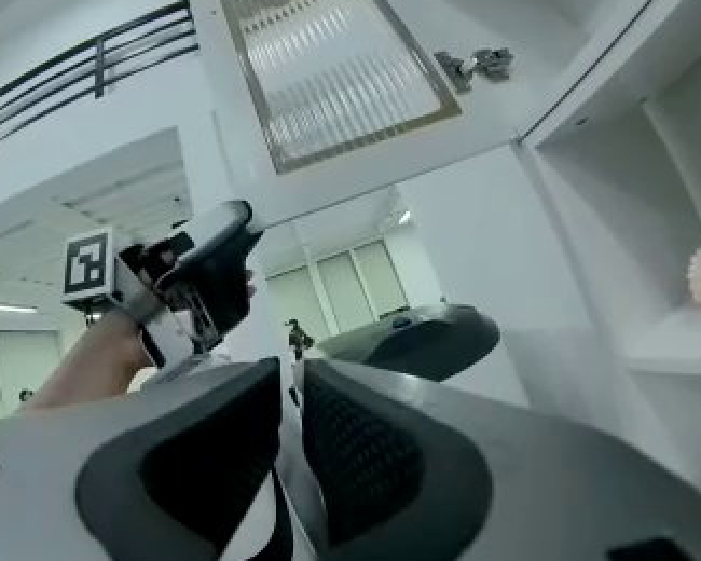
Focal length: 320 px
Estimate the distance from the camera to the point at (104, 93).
167 centimeters
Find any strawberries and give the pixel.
Not in the image
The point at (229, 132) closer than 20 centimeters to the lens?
No
